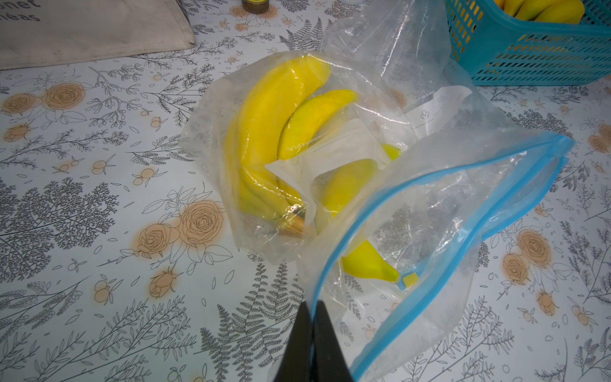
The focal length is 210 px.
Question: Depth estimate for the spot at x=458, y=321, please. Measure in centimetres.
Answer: roughly 20.3 centimetres

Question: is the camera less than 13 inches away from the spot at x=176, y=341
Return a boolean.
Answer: true

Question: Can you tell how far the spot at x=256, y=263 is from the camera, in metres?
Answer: roughly 0.201 metres

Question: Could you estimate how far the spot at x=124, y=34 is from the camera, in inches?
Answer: roughly 10.4 inches

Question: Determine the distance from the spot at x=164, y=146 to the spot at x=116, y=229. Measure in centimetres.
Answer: roughly 8.9 centimetres

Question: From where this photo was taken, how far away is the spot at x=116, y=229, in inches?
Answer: roughly 7.8 inches

